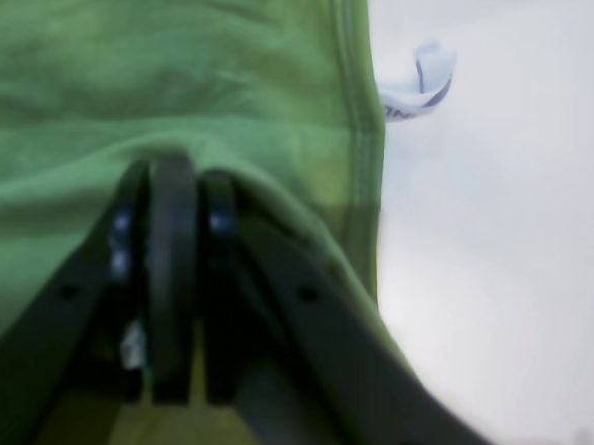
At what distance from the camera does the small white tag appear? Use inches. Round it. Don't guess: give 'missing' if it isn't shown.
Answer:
The depth at the small white tag is 6 in.
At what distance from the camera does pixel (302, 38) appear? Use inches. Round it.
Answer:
The depth at pixel (302, 38) is 6 in.
